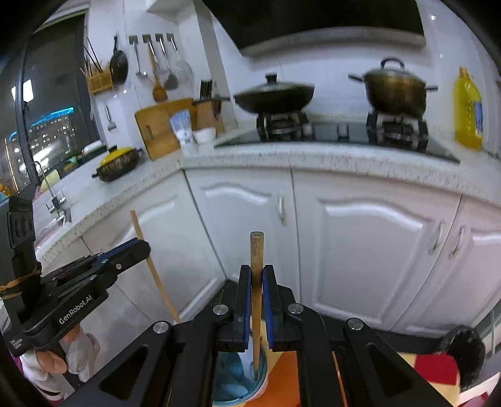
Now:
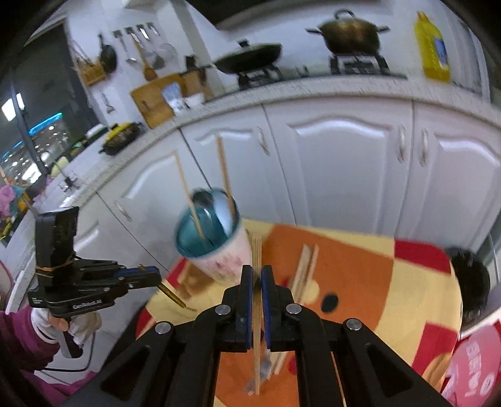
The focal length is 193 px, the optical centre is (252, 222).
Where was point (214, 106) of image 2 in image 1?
[229, 156]
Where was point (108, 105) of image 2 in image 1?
[111, 121]
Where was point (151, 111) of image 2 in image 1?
[155, 140]
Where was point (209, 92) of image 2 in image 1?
[221, 127]
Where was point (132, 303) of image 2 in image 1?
[115, 352]
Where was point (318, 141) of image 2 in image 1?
[349, 223]
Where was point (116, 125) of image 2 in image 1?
[115, 148]
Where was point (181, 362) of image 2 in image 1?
on the gripper
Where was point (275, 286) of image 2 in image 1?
on the gripper
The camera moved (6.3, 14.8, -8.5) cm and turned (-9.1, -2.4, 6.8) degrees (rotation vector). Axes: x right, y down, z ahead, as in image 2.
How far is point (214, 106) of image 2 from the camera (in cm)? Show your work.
Same point in image 1: (229, 156)
Lens distortion: too large to triangulate
Depth by eye ≈ 57.2 cm
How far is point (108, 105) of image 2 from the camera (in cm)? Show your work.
Same point in image 1: (111, 121)
Lens distortion: too large to triangulate
Depth by eye ≈ 79.8 cm
